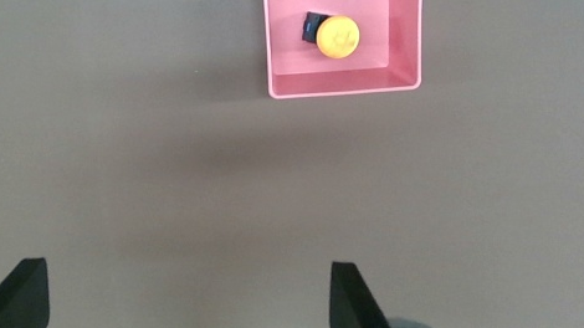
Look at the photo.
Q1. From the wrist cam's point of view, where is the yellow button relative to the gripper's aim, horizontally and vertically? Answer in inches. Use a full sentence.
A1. The sideways and vertical offset from the gripper's axis to the yellow button is 4.5 inches to the right and 3.3 inches up.

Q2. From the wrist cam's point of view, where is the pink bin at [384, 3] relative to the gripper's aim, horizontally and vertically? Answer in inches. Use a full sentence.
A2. The sideways and vertical offset from the gripper's axis to the pink bin is 7.1 inches to the right and 4.7 inches up.

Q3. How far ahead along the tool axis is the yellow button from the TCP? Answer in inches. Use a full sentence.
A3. The approach depth from the fingertips to the yellow button is about 11.0 inches.

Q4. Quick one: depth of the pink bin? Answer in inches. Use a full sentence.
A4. The camera is separated from the pink bin by 19.8 inches.

